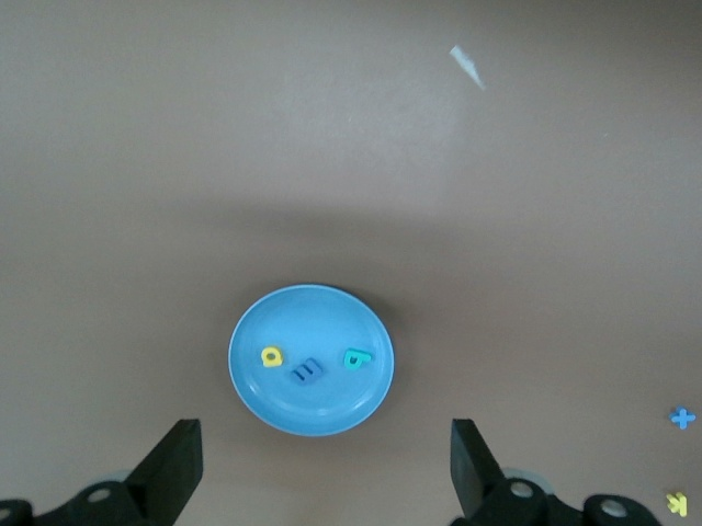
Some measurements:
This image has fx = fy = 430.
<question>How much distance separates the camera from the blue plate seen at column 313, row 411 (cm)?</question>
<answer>About 54.4 cm</answer>
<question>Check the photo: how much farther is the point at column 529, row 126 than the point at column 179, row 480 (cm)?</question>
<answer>About 33.2 cm</answer>
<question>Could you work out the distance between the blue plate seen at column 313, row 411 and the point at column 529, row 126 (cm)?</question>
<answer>About 42.6 cm</answer>
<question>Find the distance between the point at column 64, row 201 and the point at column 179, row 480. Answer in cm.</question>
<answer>About 47.5 cm</answer>
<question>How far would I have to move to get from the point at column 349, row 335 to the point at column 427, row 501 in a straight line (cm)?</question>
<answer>About 27.4 cm</answer>
